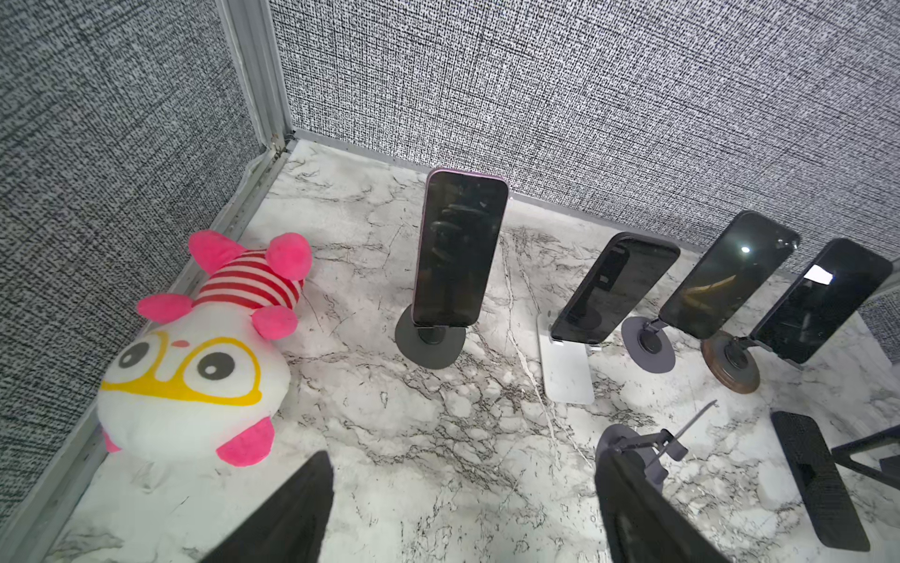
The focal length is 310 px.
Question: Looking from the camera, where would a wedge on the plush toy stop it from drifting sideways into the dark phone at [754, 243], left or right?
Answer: Right

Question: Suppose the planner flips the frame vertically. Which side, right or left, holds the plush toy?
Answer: Left

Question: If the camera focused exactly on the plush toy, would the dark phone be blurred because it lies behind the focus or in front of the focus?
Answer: Behind the focus

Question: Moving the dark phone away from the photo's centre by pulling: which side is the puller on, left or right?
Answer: Right

